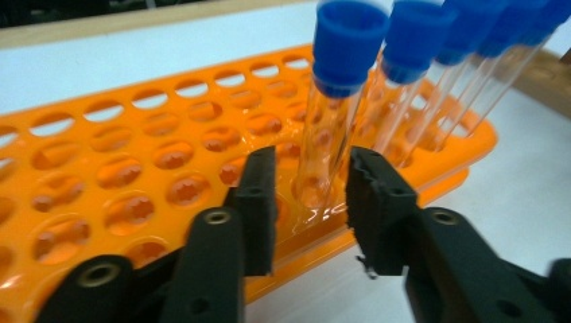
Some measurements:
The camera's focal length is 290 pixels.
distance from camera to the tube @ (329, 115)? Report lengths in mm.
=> 75 mm from the camera.
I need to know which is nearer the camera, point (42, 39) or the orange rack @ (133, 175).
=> Closer: the orange rack @ (133, 175)
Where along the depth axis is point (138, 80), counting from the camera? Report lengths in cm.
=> Around 24.5 cm.
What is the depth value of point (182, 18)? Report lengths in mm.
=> That's 368 mm.
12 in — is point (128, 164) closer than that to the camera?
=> yes
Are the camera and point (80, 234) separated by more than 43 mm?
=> yes
